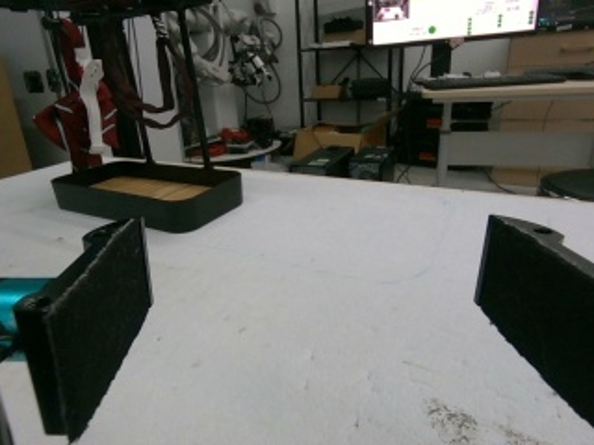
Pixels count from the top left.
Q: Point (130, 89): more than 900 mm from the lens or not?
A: no
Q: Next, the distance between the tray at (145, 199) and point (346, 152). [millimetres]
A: 1571
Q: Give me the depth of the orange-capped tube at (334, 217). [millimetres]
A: not in the image
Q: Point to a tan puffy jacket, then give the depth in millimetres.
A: no tan puffy jacket in this image
